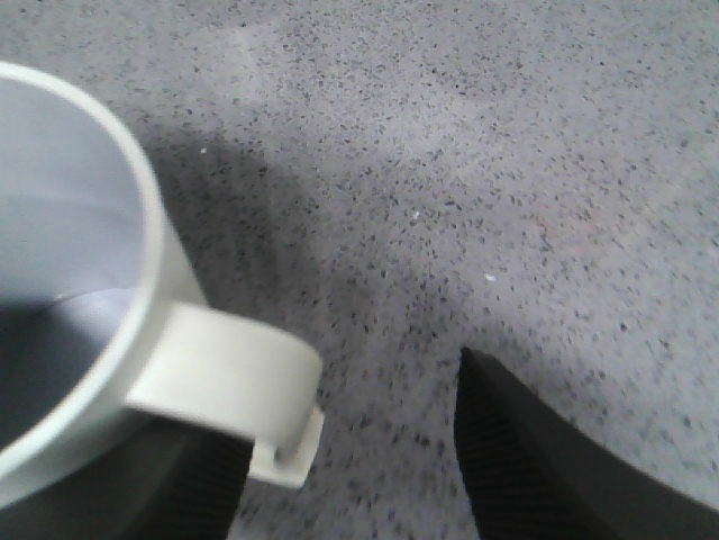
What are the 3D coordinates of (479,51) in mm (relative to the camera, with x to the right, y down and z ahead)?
(56, -93, 252)

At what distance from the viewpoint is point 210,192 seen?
212mm

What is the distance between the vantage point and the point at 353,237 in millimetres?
203

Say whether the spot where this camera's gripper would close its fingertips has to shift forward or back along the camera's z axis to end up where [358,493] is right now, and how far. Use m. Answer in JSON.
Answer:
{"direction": "forward", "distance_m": 0.047}

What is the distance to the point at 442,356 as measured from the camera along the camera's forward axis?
7.22 inches

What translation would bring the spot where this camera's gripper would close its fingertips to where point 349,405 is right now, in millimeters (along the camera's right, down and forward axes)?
(-5, 15, 58)

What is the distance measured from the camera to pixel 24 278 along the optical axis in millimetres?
167

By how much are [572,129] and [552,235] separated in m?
0.054

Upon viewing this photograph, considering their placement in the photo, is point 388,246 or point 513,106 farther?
point 513,106

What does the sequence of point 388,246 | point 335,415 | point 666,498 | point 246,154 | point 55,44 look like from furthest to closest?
point 55,44, point 246,154, point 388,246, point 335,415, point 666,498

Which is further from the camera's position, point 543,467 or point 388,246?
point 388,246

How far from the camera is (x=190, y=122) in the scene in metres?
0.230

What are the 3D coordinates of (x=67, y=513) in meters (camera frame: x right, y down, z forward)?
(-0.033, 0.030, 0.065)

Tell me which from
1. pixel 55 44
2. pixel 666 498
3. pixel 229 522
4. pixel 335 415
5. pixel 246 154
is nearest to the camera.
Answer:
pixel 666 498

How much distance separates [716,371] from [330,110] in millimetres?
170

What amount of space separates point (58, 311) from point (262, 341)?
4.61 inches

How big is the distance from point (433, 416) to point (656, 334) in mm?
83

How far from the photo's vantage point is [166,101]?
234 millimetres

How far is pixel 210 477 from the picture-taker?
77mm

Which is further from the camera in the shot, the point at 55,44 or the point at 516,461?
the point at 55,44

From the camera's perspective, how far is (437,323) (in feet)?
0.620

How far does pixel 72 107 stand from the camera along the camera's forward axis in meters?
0.105

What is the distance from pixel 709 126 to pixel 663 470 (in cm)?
14.7

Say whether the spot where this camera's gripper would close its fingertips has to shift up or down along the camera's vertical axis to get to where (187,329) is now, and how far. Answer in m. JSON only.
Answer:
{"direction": "up", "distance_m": 0.020}

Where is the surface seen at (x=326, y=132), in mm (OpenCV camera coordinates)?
(-12, -51, 227)

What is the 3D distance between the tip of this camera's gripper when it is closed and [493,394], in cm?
3.6

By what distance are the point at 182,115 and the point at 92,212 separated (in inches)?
3.88
